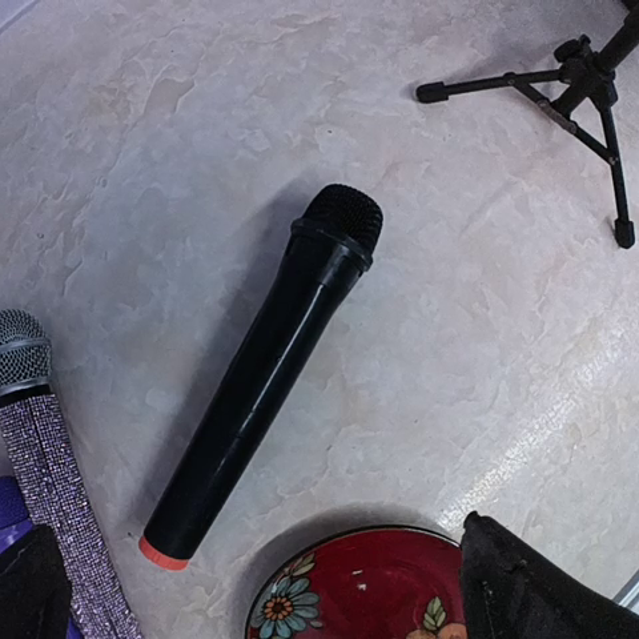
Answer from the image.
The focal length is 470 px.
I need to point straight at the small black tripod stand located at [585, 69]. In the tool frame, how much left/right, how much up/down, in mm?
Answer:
Right: 206 mm, up: 134 mm
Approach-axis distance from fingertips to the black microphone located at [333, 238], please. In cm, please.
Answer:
17.0 cm
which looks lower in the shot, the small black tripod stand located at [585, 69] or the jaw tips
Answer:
The jaw tips
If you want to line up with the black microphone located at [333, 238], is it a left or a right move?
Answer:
Right
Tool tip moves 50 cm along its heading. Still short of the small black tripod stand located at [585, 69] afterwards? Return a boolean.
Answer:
False
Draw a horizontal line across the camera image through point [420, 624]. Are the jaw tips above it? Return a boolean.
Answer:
True
